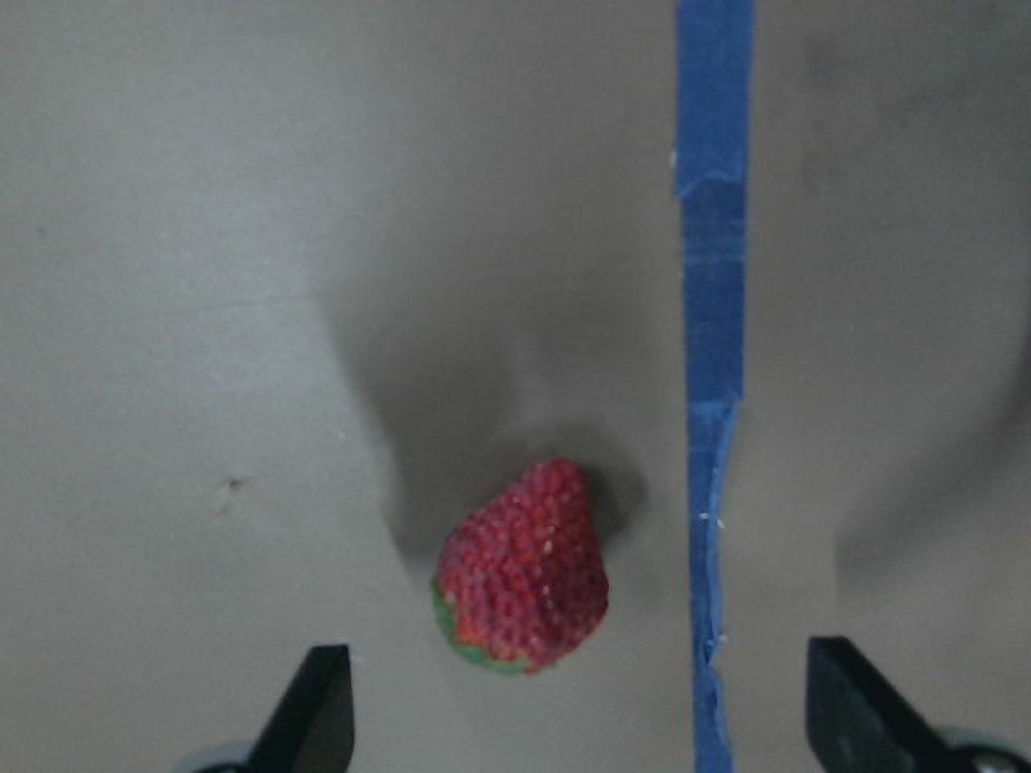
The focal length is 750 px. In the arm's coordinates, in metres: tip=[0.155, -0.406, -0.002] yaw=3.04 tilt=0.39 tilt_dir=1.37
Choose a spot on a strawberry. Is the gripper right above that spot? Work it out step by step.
Strawberry: pixel (521, 583)
Spot straight below the gripper: (573, 629)
Error right in the picture: about -0.009 m
Error up in the picture: about 0.038 m
Picture right, in the arm's axes = (cos(yaw), sin(yaw)) = (cos(3.04), sin(3.04)) = (-0.995, 0.101)
Picture up, in the arm's axes = (-sin(yaw), cos(yaw)) = (-0.101, -0.995)
Move = error right * picture right + error up * picture up = -0.009 * (-0.995, 0.101) + 0.038 * (-0.101, -0.995) = (0.005, -0.039) m
Goal = tip + move = (0.155, -0.406) + (0.005, -0.039) = (0.160, -0.445) m
Distance to move = sqrt(0.005^2 + (-0.039)^2) = 0.039 m
Lined up (within 0.02 m)? 0.039 >= 0.02, so no
